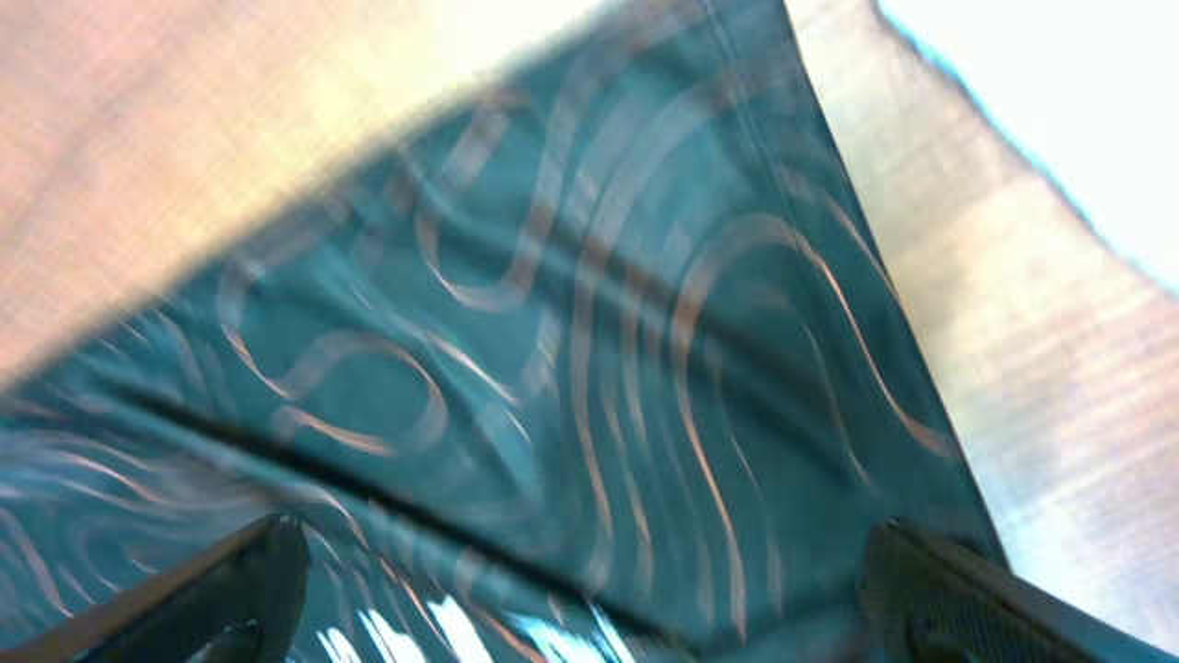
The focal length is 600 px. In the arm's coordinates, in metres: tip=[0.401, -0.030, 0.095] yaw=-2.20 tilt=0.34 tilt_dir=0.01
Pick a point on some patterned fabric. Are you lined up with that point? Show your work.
Patterned fabric: at (546, 361)
Where the gripper would land: (650, 390)
Error right in the picture: about -0.036 m
Error up in the picture: about 0.007 m
Picture right, in the arm's axes = (cos(yaw), sin(yaw)) = (cos(-2.20), sin(-2.20)) = (-0.589, -0.808)
Picture up, in the arm's axes = (-sin(yaw), cos(yaw)) = (0.808, -0.589)
Move = error right * picture right + error up * picture up = -0.036 * (-0.589, -0.808) + 0.007 * (0.808, -0.589) = (0.027, 0.025) m
Goal = tip + move = (0.401, -0.030) + (0.027, 0.025) = (0.428, -0.005) m
Length of the move = sqrt(0.027^2 + 0.025^2) = 0.037 m
Lined up (within 0.02 m)? 0.037 >= 0.02, so no
